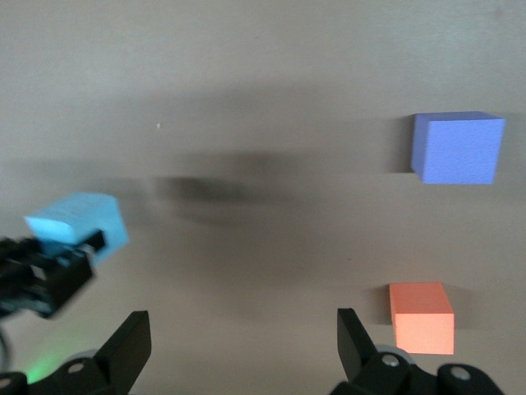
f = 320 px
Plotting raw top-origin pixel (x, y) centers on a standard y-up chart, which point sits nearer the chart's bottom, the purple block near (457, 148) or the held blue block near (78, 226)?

the purple block

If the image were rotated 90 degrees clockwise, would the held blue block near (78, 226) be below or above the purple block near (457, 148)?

above

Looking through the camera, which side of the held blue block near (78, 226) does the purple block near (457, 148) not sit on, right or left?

left

